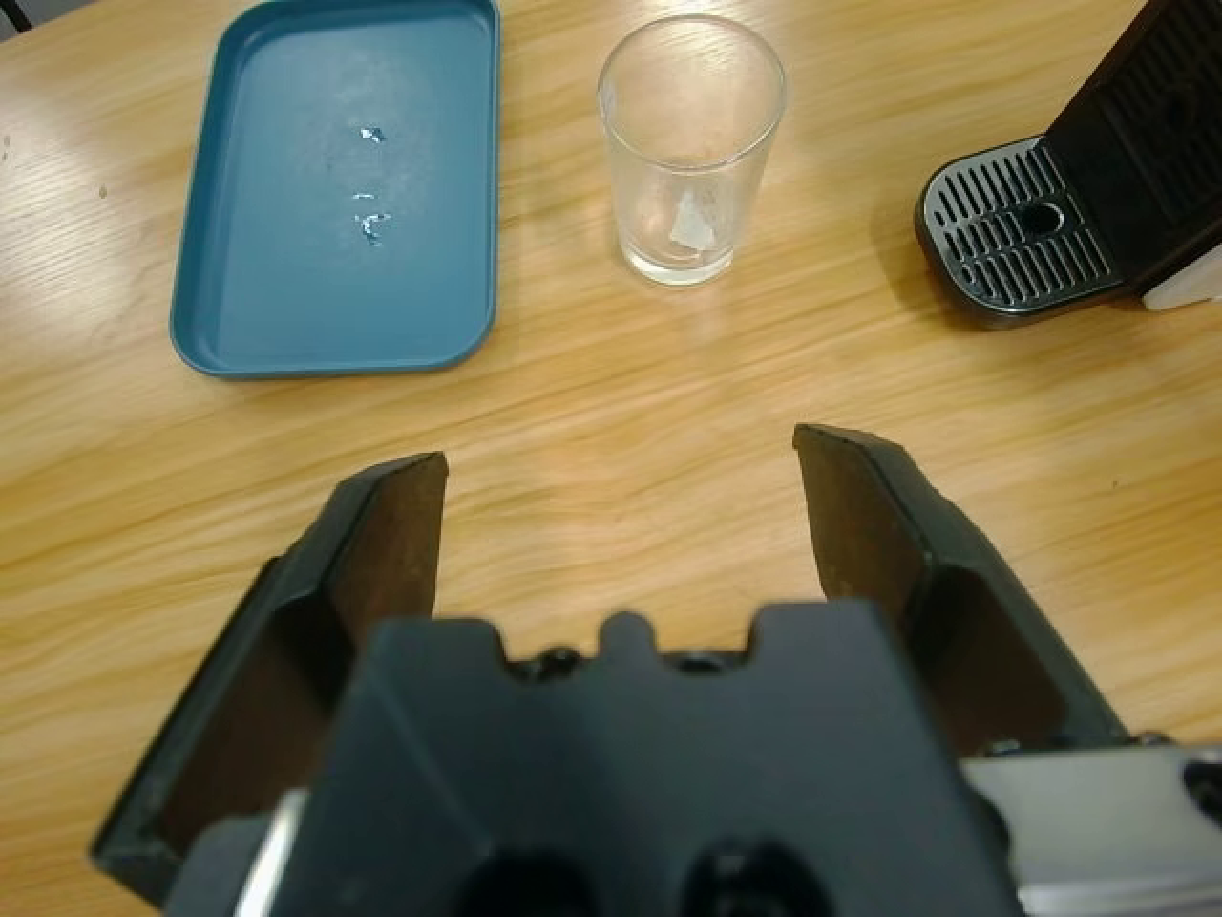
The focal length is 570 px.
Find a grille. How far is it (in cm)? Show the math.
Position in the image: (1016, 243)
Endpoints: (979, 155), (1047, 305)
Size in pixels = √((1047 − 979)² + (305 − 155)²) = 165 px
Real size ≈ 8.0 cm
Depth = focal length × real size ÷ size in pixels = 570 × 8.0 ÷ 165 = 27.6 cm
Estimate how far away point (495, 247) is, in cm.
29.1
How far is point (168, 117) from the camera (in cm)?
32.6
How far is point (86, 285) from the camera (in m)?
0.309
